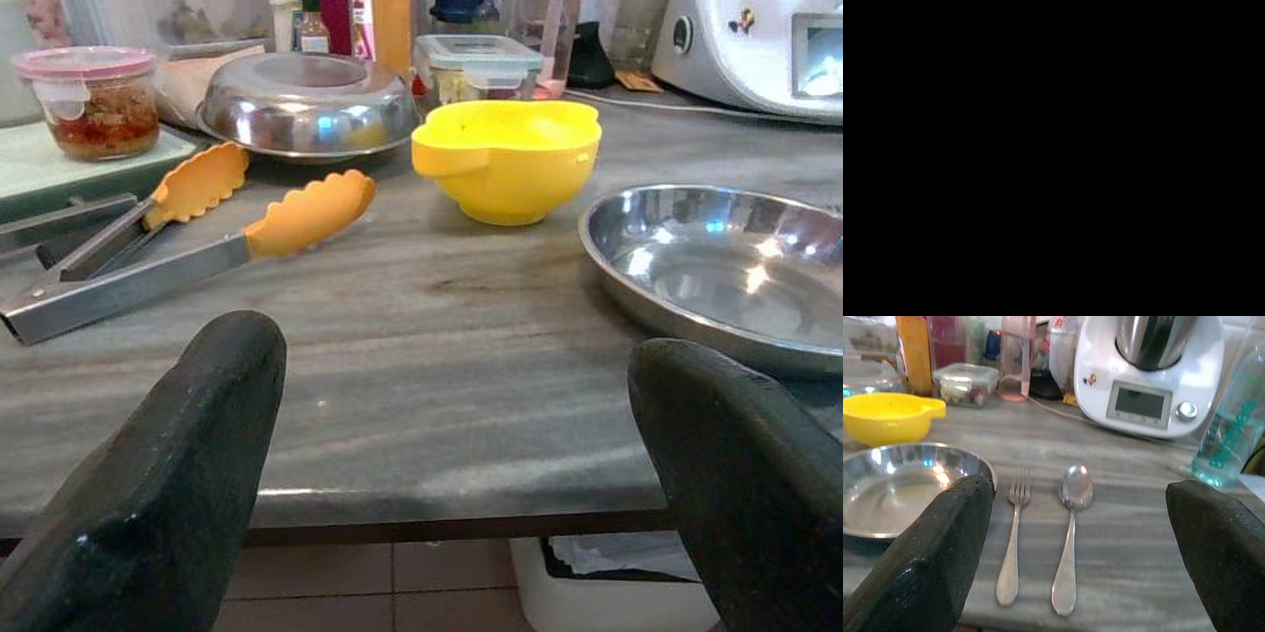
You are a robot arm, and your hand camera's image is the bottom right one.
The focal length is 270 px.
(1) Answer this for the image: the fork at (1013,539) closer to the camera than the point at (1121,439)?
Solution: Yes.
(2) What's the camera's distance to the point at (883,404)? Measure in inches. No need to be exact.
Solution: 15 inches.
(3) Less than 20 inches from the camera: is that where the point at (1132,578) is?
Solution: Yes.
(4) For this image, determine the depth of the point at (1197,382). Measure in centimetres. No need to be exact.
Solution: 56 centimetres.
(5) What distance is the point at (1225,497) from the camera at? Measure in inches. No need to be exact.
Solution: 3 inches.
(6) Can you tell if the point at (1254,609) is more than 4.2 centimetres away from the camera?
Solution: Yes.
